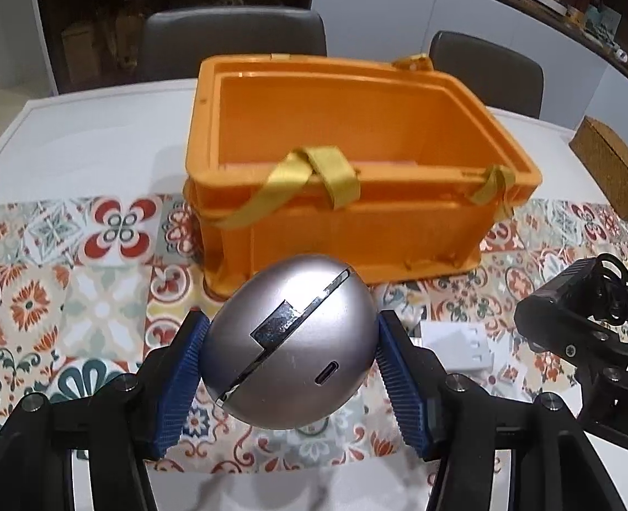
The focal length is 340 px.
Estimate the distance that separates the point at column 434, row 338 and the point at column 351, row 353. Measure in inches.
I get 8.6in.
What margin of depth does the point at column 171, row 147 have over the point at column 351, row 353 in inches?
It's 12.4in deeper.
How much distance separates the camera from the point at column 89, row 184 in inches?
Its depth is about 14.1in.
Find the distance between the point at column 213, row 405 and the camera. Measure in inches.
It's 9.7in away.
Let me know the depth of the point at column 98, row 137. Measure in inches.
The camera is 16.2in from the point at column 98, row 137.
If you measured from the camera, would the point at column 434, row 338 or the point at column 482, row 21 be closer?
Going with the point at column 434, row 338.
